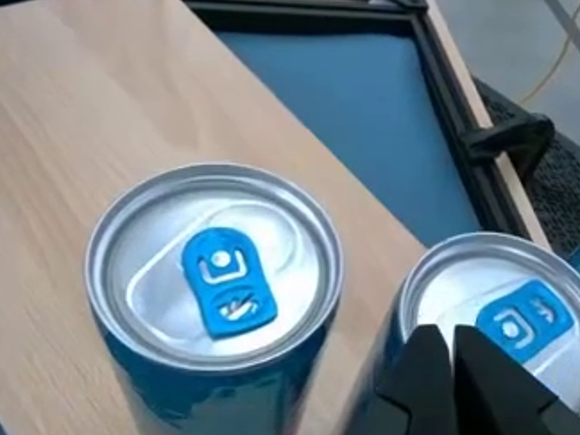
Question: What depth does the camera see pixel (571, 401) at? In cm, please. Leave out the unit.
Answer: 11.9

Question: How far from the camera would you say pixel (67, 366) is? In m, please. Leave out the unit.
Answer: 0.248

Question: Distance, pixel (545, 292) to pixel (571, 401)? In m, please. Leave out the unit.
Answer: 0.027

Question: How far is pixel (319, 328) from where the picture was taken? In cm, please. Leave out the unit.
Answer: 12.5

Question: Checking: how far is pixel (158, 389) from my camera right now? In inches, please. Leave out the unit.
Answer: 5.0

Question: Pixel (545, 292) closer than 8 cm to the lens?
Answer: no

